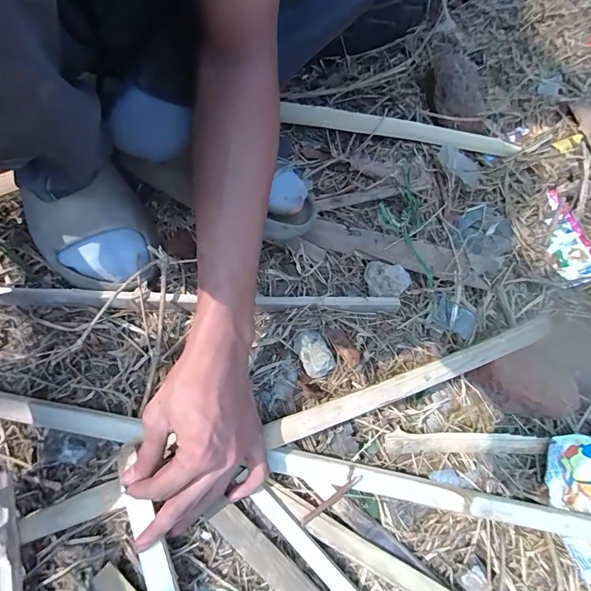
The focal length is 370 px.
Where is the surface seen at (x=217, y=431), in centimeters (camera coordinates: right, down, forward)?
(-5.7, 9.9, 27.3)

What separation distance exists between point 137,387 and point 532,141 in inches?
22.73

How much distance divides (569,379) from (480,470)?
0.422ft

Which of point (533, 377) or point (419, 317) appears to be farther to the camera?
point (419, 317)

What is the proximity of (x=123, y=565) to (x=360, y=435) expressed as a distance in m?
0.228

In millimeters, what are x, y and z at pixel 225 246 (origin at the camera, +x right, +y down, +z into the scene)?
(-56, -39, 299)

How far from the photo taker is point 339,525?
32.1cm

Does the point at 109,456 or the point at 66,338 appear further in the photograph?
the point at 66,338

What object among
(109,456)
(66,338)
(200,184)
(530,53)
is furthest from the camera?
(530,53)

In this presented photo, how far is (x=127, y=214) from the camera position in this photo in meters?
0.394

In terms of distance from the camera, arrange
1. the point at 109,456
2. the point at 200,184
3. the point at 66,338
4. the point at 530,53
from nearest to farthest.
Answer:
the point at 200,184
the point at 109,456
the point at 66,338
the point at 530,53

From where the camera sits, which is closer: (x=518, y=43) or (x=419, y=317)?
(x=419, y=317)

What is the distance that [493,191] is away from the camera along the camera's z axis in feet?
1.590

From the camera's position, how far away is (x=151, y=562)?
29.2cm

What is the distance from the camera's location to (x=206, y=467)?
0.864ft

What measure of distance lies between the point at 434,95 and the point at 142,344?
0.503m

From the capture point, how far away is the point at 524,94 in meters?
0.528

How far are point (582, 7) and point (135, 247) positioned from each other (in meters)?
0.798

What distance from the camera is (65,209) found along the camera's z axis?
14.80 inches

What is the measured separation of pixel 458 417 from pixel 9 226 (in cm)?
51.6

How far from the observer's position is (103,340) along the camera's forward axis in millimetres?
378

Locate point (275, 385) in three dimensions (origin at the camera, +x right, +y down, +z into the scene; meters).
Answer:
(-0.021, 0.090, 0.376)

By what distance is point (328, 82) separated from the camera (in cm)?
54.8
